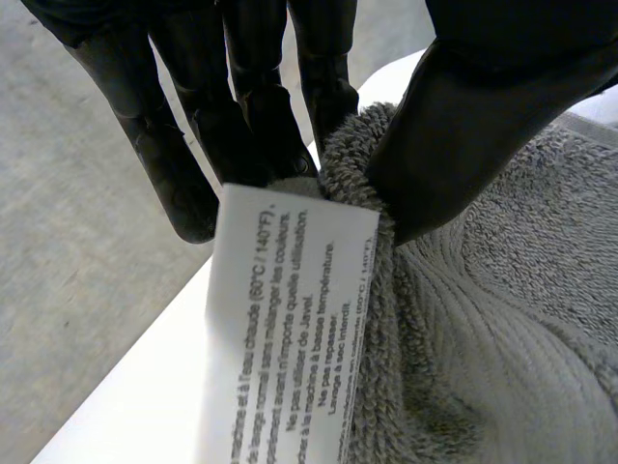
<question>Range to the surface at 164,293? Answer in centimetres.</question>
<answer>65.1</answer>
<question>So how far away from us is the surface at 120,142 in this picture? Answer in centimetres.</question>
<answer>59.9</answer>
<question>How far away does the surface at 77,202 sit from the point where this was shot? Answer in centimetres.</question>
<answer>56.7</answer>
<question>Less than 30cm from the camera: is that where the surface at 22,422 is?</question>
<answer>no</answer>
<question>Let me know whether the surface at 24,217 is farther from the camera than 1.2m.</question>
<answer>no</answer>
